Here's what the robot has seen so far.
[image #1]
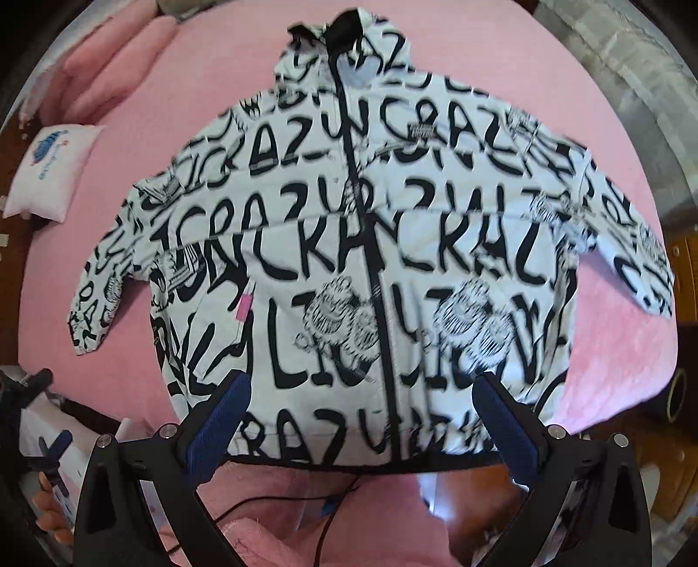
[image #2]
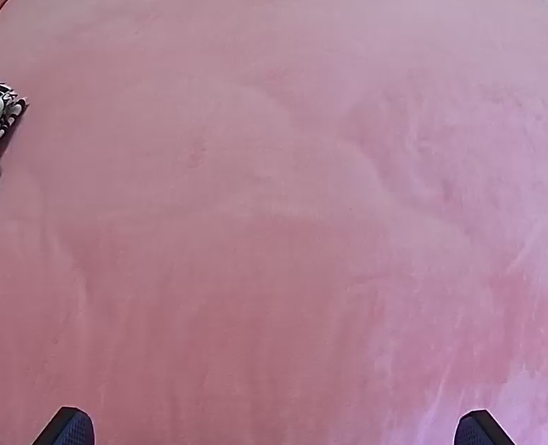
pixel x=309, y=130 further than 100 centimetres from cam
No.

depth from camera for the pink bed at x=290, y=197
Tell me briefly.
Estimated at 47.6 centimetres.

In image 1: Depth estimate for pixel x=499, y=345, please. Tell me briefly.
Maybe 27.4 centimetres.

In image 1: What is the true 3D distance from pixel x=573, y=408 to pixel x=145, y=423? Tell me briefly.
About 70.7 centimetres, straight-line.

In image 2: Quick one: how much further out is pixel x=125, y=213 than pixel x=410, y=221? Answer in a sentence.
My estimate is 6.7 centimetres.

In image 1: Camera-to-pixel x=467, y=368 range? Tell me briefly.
Approximately 27.6 centimetres.

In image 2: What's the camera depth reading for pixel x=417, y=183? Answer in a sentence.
That's 45.7 centimetres.

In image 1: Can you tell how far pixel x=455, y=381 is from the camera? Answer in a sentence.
It's roughly 27.6 centimetres from the lens.

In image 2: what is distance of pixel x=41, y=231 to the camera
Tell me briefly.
Close to 50.5 centimetres.

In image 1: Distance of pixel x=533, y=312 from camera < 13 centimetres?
No.

